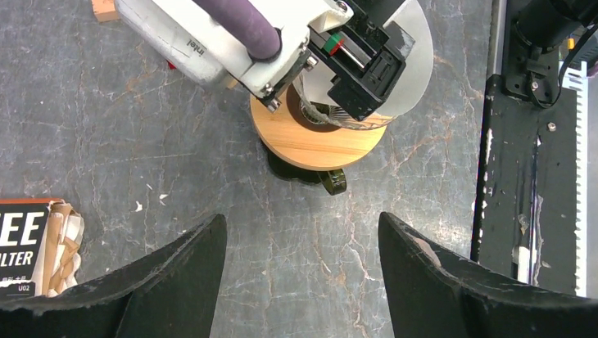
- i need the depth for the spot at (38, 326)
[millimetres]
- 46 millimetres
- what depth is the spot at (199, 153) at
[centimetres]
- 37.7 centimetres
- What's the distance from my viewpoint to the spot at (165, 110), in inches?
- 15.2 inches
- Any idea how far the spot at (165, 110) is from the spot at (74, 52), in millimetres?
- 122 millimetres
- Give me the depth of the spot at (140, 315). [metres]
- 0.071 metres
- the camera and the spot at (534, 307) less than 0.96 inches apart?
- No
